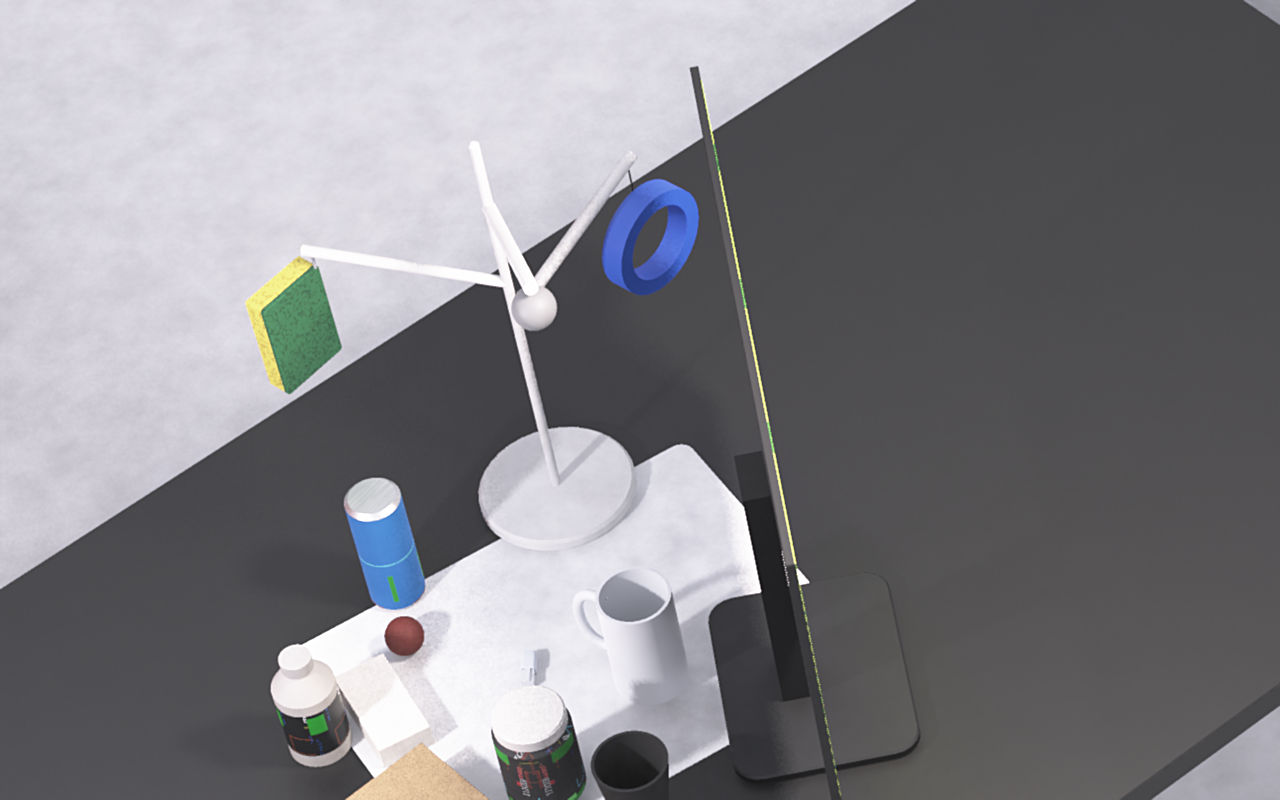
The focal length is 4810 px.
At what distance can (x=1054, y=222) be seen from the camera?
185.74 inches

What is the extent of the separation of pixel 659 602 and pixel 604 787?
0.22 meters

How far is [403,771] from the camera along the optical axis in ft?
14.12

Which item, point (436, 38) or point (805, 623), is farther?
point (436, 38)

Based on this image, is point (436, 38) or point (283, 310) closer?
point (283, 310)

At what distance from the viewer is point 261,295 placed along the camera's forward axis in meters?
4.39

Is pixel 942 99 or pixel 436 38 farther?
pixel 436 38

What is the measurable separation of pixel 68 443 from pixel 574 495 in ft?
4.92

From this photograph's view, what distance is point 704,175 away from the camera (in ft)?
15.88

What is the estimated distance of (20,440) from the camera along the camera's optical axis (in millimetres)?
5917

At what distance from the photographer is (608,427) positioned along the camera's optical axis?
4.62 m

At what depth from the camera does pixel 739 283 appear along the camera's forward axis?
4026 mm

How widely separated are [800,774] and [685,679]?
159 mm

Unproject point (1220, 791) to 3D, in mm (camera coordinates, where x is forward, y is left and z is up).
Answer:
(5257, -634, -428)

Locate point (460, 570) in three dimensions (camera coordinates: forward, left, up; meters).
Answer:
(4.519, 0.169, -0.160)

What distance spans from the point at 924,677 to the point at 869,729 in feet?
0.27

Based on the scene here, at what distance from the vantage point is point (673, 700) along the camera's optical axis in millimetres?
4368
